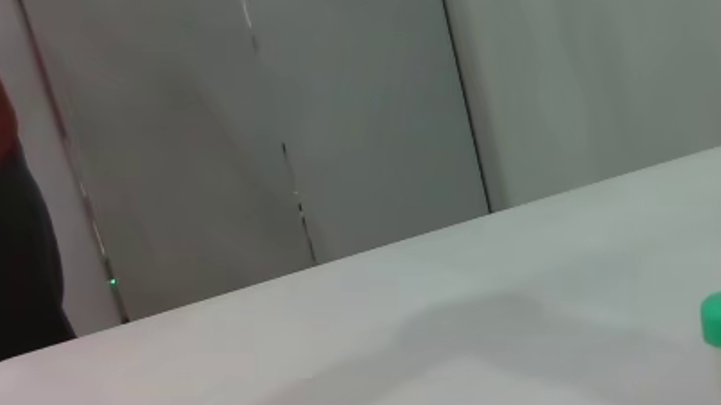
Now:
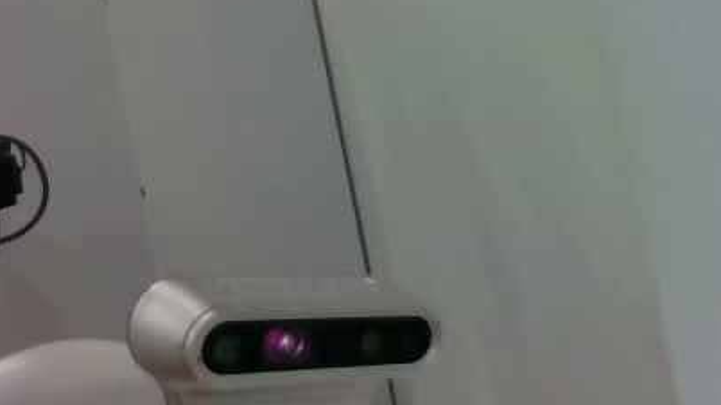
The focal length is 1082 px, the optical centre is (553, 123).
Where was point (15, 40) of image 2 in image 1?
out of view
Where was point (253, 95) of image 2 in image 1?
out of view
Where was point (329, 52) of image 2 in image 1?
out of view
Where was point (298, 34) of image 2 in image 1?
out of view
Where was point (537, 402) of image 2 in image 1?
out of view
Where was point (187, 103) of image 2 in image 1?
out of view
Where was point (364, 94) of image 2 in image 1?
out of view
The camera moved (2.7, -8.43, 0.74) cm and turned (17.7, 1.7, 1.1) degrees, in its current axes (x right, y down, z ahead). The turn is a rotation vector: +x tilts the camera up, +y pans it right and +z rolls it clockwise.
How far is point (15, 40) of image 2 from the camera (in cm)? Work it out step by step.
Match in image 1: out of view, so can't triangulate
Estimated depth ≈ 170.3 cm
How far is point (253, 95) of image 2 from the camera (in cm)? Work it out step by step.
Match in image 1: out of view, so can't triangulate
Estimated depth ≈ 175.0 cm
